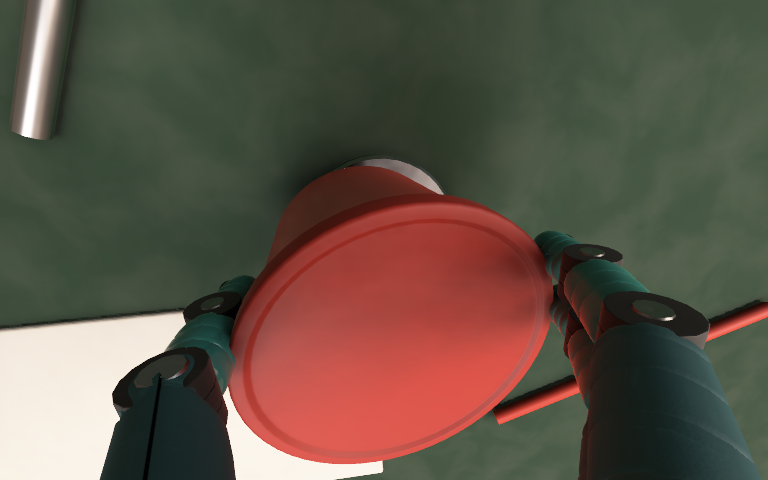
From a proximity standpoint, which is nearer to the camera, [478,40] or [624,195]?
[478,40]

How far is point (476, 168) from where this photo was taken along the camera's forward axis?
0.209 meters

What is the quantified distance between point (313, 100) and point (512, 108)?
0.410ft

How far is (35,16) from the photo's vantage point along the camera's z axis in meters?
0.145

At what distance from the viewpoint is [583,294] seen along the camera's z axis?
0.083 m

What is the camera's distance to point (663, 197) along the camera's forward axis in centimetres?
23.1

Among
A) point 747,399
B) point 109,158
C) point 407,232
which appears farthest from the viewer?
point 747,399

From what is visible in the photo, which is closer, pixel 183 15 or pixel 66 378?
pixel 183 15

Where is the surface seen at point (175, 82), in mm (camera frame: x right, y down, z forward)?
(-117, -89, 174)

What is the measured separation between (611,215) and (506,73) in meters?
0.134

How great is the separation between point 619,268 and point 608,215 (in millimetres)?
180

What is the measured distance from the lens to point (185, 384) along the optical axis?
71 millimetres

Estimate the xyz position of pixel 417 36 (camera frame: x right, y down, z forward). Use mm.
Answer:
(19, -117, 178)

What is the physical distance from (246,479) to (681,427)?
35.1cm

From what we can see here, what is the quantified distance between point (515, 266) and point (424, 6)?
156mm

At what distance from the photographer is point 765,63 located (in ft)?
0.670

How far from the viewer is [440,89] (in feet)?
0.620

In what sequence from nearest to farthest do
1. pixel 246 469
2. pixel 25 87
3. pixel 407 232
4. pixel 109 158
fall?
pixel 407 232
pixel 25 87
pixel 109 158
pixel 246 469

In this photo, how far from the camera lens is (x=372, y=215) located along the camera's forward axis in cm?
8.5

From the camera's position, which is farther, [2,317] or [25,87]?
[2,317]

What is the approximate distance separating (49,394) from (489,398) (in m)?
0.313

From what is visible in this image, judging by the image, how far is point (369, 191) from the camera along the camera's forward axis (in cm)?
11.7

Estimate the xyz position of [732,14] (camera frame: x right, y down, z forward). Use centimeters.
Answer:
(21.6, -14.0, 19.2)
